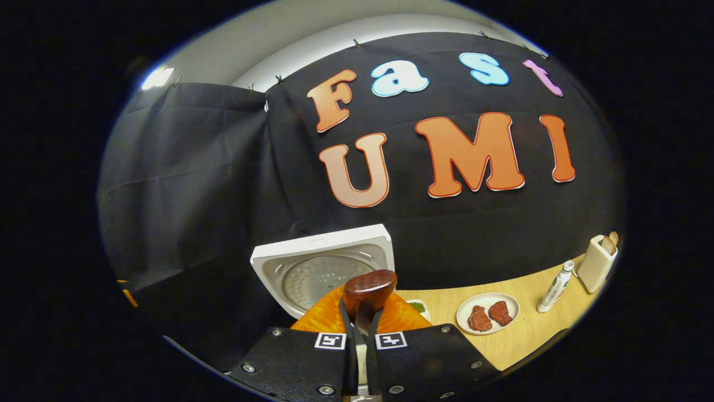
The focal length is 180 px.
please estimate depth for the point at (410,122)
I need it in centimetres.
It's roughly 53.2 cm from the lens.

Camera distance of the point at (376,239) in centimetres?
I'd estimate 22.6 cm.

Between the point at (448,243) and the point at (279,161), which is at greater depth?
The point at (279,161).

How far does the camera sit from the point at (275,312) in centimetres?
Maybe 59.2 cm.

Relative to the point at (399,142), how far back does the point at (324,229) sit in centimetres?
Depth difference is 24.2 cm.

